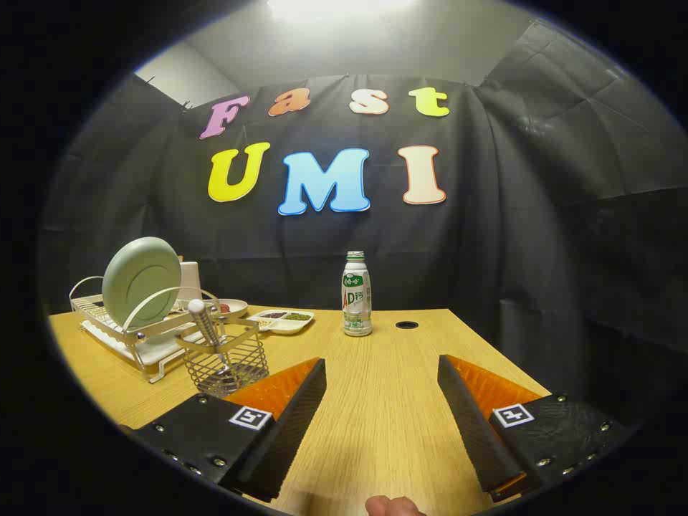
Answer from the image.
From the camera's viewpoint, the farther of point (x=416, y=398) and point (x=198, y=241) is point (x=198, y=241).
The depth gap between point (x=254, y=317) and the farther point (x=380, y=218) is 10.1 inches.
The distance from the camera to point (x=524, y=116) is 20.9 inches.
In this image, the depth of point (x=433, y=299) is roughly 30.5 inches.
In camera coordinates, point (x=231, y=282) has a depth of 33.7 inches.
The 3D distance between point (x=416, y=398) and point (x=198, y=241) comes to 39.5 inches.
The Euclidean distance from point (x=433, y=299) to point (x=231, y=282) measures 30.3 inches.
